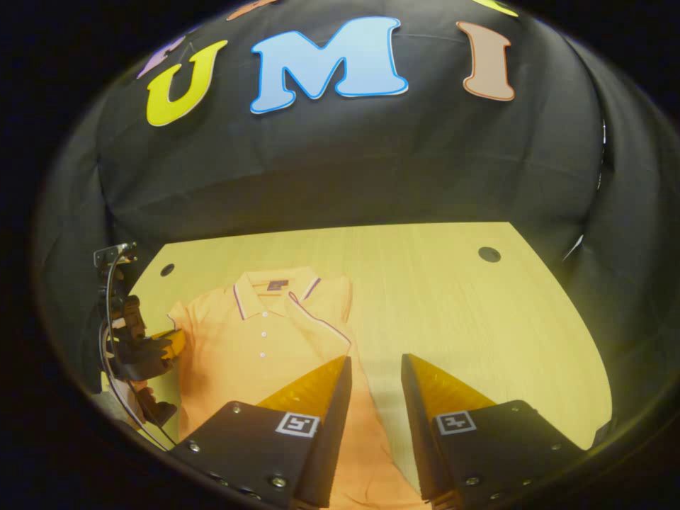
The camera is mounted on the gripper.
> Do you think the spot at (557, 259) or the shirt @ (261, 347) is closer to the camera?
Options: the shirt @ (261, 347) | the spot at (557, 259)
the shirt @ (261, 347)
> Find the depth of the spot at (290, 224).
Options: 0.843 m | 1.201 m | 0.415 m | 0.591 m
0.591 m
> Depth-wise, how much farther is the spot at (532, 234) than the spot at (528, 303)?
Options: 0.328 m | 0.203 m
0.203 m
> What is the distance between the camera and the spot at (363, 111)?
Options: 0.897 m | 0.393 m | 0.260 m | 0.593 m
0.393 m
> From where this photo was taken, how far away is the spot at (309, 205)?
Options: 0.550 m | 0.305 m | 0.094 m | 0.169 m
0.550 m
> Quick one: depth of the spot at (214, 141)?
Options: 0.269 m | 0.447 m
0.447 m
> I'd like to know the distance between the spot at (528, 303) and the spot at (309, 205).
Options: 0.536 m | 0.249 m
0.536 m
